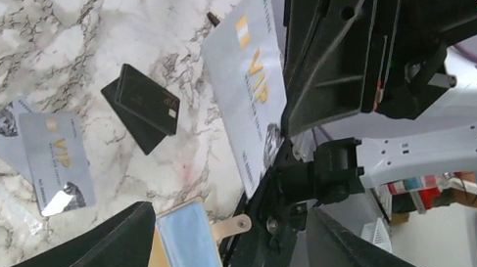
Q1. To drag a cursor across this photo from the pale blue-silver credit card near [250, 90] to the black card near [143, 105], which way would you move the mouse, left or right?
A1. left

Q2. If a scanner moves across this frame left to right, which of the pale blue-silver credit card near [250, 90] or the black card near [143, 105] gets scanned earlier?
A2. the black card

